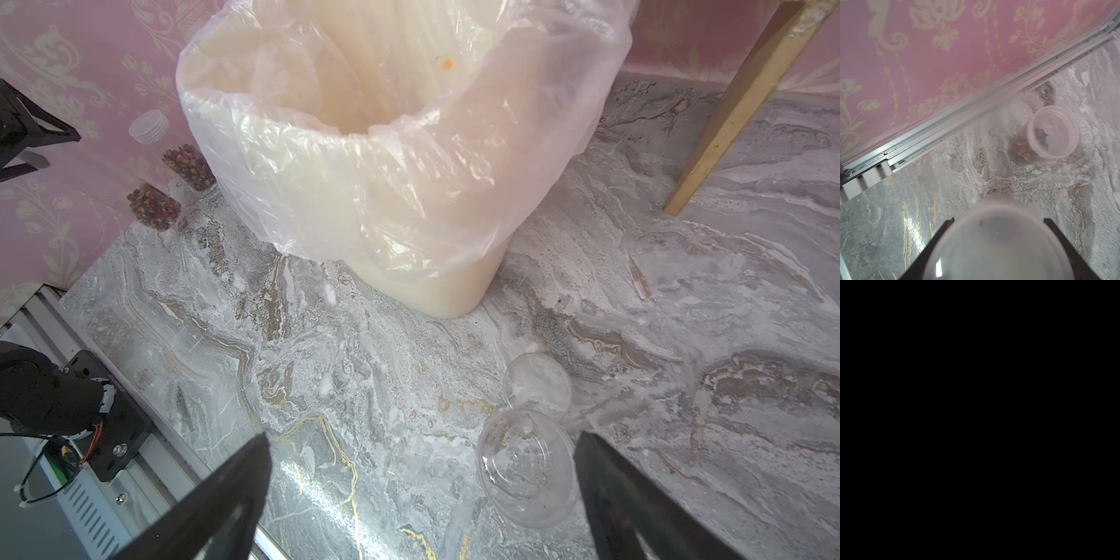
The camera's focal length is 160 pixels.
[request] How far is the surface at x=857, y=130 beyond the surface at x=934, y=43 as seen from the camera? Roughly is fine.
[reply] 0.06m
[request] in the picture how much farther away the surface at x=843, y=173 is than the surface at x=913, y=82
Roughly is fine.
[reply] 0.06m
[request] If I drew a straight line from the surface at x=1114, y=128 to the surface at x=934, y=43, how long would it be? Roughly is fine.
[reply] 0.35m
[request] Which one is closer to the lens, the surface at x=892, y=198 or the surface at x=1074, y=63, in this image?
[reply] the surface at x=892, y=198
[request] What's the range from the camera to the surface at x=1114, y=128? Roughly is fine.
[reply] 0.29m
